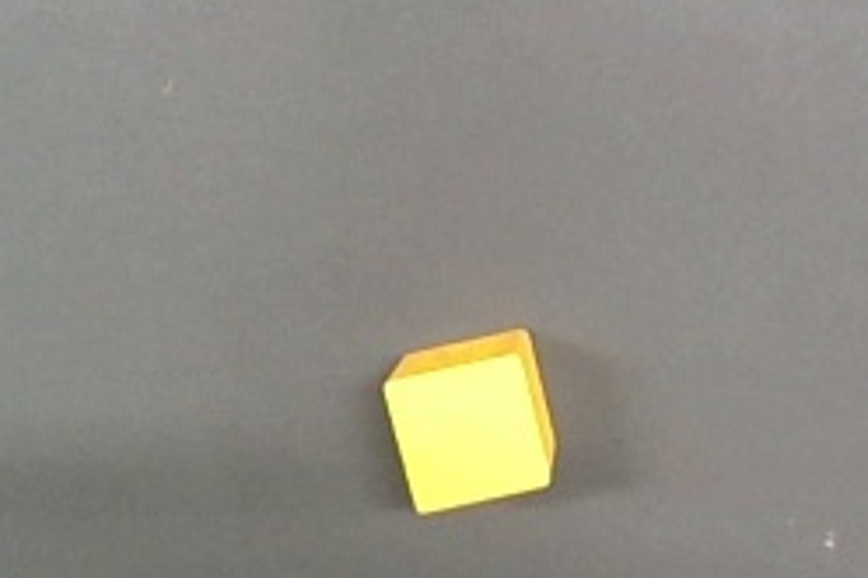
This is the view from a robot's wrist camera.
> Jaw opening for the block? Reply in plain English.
Measured across, the block comes to 55 millimetres.
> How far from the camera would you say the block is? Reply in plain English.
The depth of the block is 483 millimetres.
